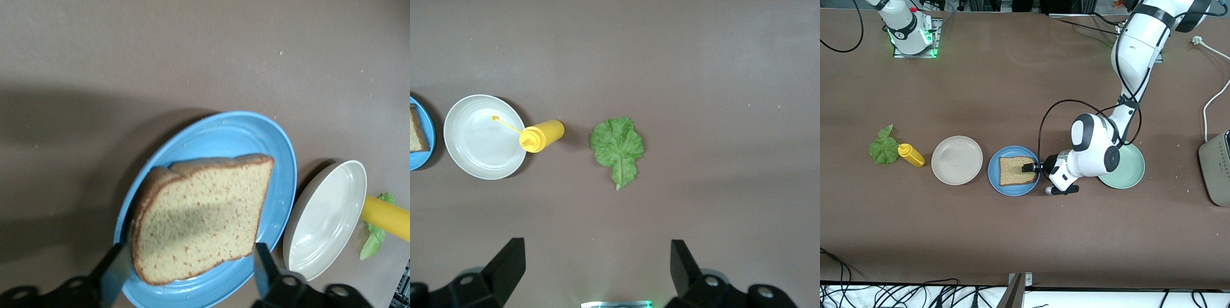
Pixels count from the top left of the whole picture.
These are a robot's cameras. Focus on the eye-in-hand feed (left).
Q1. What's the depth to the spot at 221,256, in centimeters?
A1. 24.0 cm

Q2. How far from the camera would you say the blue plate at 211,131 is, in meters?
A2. 0.210 m

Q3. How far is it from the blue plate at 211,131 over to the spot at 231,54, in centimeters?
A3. 6.8 cm

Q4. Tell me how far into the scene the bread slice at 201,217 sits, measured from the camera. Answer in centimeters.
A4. 20.9 cm

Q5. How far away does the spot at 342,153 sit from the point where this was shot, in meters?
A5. 0.392 m

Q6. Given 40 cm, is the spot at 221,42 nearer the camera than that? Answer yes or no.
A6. yes

